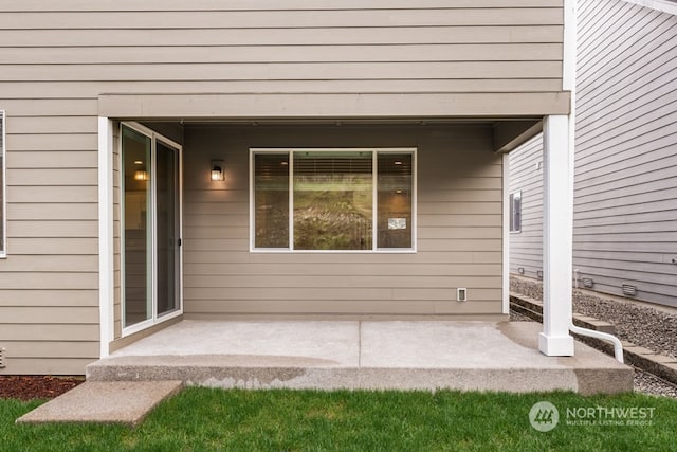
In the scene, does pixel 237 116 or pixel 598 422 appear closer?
pixel 598 422

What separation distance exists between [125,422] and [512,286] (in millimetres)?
8340

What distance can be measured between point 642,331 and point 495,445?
383cm

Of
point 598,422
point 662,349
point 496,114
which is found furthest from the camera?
point 662,349

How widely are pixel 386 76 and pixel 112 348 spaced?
3435mm

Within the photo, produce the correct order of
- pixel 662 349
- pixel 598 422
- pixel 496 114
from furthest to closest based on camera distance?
pixel 662 349 → pixel 496 114 → pixel 598 422

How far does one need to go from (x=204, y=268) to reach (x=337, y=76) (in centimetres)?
290

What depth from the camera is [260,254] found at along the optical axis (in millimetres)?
5324

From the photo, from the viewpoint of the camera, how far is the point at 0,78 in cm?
386

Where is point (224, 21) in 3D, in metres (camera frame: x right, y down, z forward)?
(-1.03, -1.84, 3.88)

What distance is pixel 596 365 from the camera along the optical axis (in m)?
3.38

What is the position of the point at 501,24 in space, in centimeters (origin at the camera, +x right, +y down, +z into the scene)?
(144, -177, 379)

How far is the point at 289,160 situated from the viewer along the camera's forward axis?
5.40 m

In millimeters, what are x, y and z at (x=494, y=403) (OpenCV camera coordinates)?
(1138, 1296, 3135)

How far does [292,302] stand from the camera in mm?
5285

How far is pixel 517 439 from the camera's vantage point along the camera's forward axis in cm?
266

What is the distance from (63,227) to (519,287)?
827 cm

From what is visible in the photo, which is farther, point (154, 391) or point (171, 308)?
point (171, 308)

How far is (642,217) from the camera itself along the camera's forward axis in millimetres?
7215

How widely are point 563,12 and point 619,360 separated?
9.96 ft

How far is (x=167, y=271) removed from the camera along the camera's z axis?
4910 mm

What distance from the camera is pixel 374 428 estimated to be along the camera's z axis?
2785 mm
